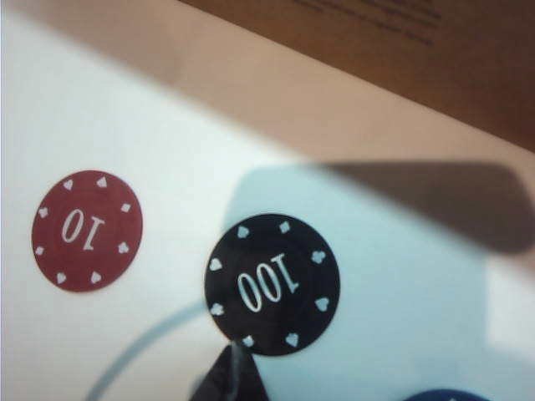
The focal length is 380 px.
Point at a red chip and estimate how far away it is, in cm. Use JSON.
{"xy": [86, 230], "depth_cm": 12.2}
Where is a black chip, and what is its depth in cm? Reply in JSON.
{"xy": [272, 284], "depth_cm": 10.6}
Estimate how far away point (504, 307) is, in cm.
9.4
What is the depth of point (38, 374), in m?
0.118
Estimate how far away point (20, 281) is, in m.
0.125
